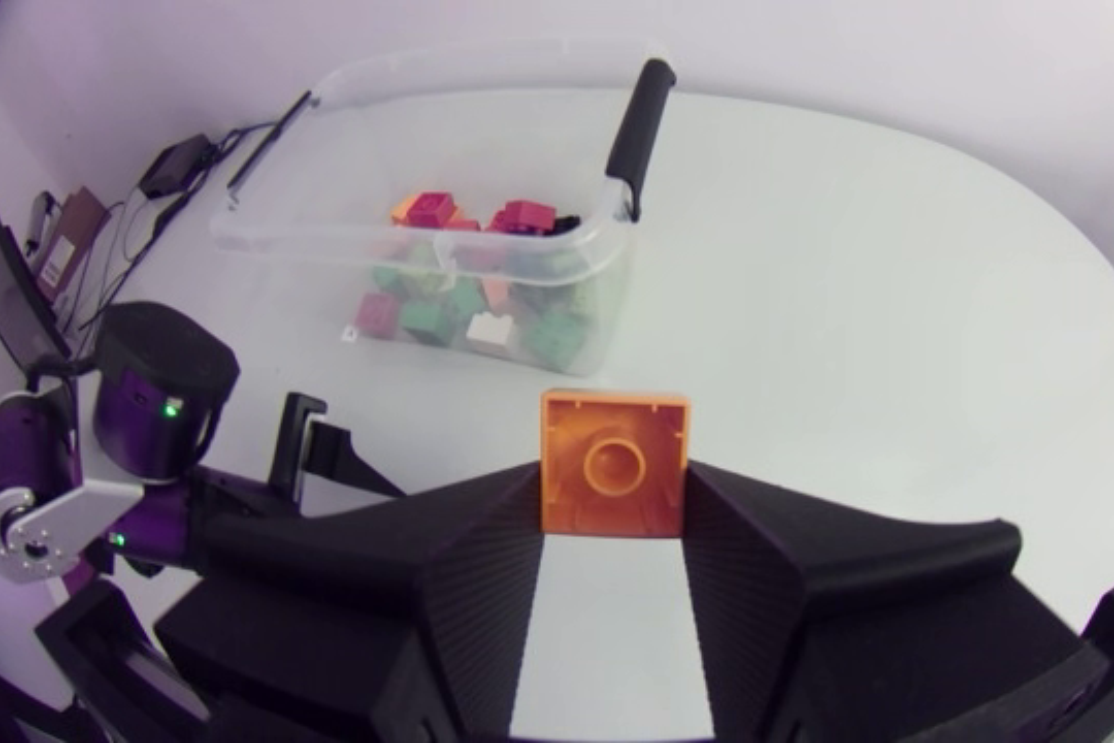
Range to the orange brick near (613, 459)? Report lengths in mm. 99 millimetres
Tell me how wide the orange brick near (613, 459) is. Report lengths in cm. 3 centimetres
